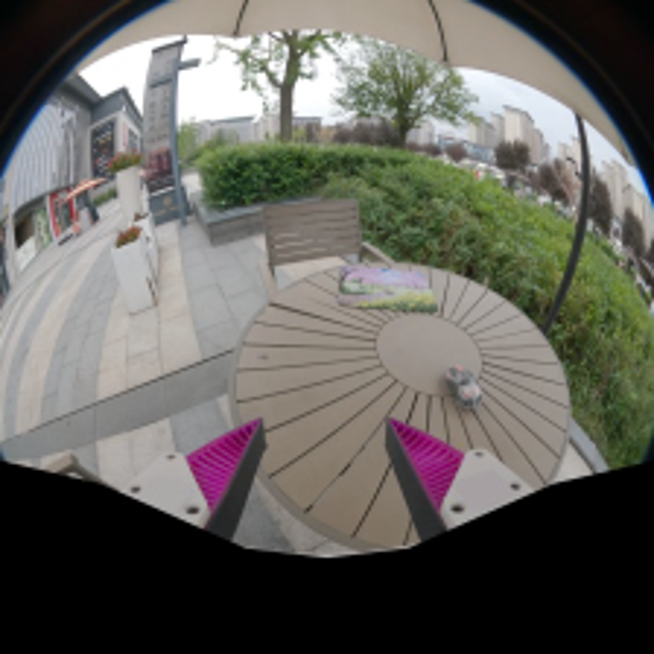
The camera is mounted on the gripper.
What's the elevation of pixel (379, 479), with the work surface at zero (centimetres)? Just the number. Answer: 0.0
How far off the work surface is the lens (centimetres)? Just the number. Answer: 38.3
